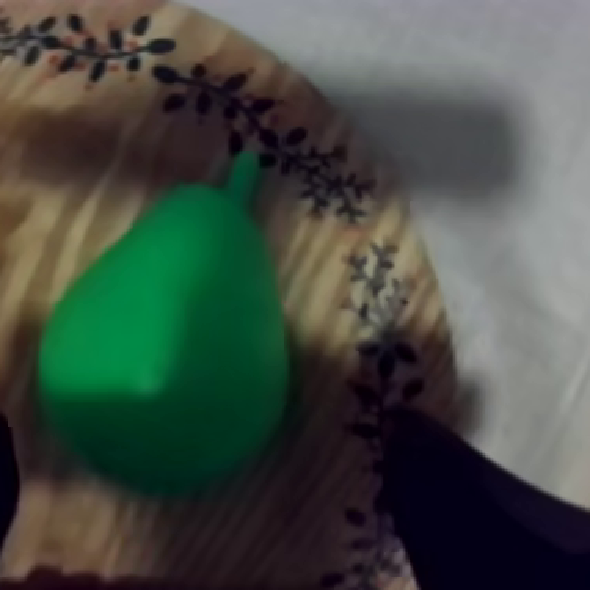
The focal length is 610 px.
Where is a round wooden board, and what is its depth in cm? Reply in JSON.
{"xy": [118, 91], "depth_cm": 17.9}
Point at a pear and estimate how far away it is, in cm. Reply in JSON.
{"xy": [162, 369], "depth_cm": 13.5}
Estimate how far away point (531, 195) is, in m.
0.18
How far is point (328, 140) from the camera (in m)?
0.17
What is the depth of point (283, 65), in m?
0.17
